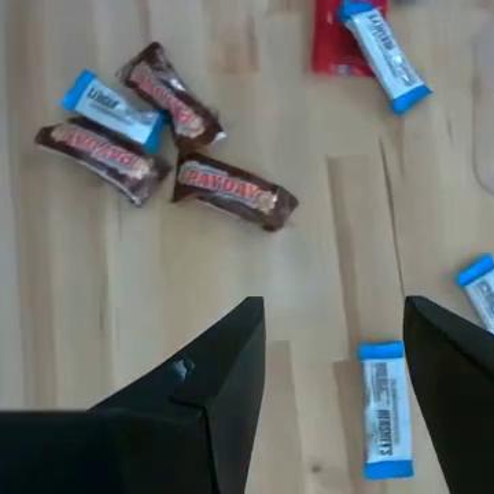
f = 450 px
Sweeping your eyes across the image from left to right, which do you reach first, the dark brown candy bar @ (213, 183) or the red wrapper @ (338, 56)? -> the dark brown candy bar
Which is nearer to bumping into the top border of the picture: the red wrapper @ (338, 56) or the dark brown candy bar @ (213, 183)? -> the red wrapper
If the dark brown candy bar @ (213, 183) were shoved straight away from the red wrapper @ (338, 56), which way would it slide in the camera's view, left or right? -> left
